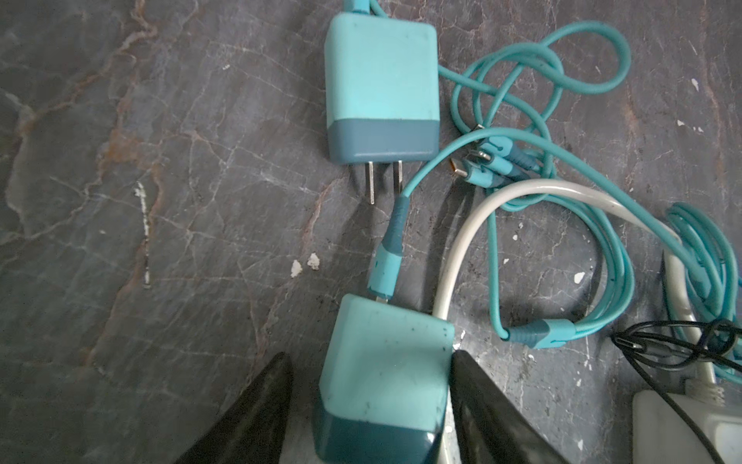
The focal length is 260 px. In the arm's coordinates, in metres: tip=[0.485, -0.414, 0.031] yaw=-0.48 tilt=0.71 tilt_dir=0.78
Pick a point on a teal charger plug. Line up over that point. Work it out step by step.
Teal charger plug: at (380, 410)
Spot straight below the gripper: (369, 369)
Error right in the image ≈ 0.001 m
Error up in the image ≈ -0.008 m
Image right, in the arm's axes = (cos(yaw), sin(yaw)) = (cos(-0.48), sin(-0.48)) = (0.887, -0.462)
Image up, in the arm's axes = (-sin(yaw), cos(yaw)) = (0.462, 0.887)
Move = error right · image right + error up · image up = 0.001 · (0.887, -0.462) + (-0.008) · (0.462, 0.887) = (-0.003, -0.008) m
New position = tip + move = (0.485, -0.414) + (-0.003, -0.008) = (0.482, -0.422) m
Distance to move = √((-0.003)² + (-0.008)²) = 0.009 m
Lined up before moving (within 0.02 m)? 0.009 < 0.02, so yes
